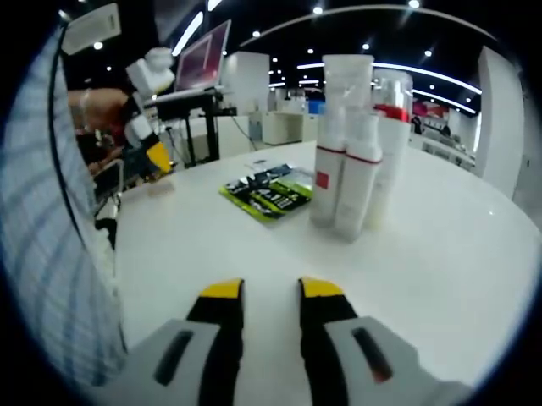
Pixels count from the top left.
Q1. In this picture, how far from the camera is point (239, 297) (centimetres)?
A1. 8.7 centimetres.

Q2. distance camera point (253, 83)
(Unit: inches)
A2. 138.6 inches.

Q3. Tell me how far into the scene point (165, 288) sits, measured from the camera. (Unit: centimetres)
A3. 11.1 centimetres.

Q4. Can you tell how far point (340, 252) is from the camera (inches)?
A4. 5.8 inches.

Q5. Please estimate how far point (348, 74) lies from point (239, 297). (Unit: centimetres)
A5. 21.7 centimetres.

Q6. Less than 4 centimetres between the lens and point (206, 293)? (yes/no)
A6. No.

